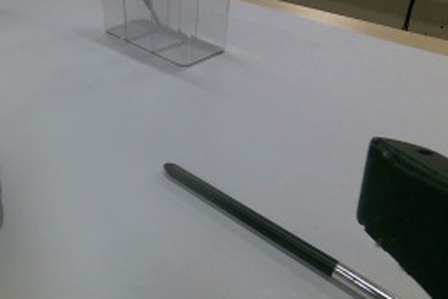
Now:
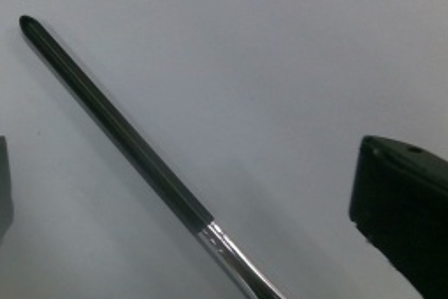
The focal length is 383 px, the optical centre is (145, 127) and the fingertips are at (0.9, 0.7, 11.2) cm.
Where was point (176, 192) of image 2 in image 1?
[303, 248]
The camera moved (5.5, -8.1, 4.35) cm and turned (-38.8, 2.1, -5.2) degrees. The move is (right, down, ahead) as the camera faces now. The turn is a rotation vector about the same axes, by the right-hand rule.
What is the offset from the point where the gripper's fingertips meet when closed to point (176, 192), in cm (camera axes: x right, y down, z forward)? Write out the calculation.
Match in image 1: (303, 248)
Lens distortion: small
Without the rotation = (303, 248) rotated by (38.8, -2.1, 5.2) degrees = (289, -8)
Parallax in y = -8 − 192 = -200 px
Pixels from centre = -8 − 127 = -135 px
Depth = (focal length × move down − pixels from centre × move ahead) ÷ parallax = (383 × (-8.1) − (-135) × 4.35) ÷ (-200) = (-3102.3 − (-587.25)) ÷ (-200) = -2515.05 ÷ (-200) = 12.6 cm
Right of the camera = (x − centre x) × depth ÷ focal length = (176 − 145) × 12.6 ÷ 383 = 1.0 cm
Down from the camera = (y − centre y) × depth ÷ focal length = (192 − 127) × 12.6 ÷ 383 = 2.1 cm
From the fingertips = (right, down, depth) − fingertips = (1.0, 2.1, 12.6) − (0.9, 0.7, 11.2) = (0.1, 1.4, 1.4) cm
Between the fingers? no
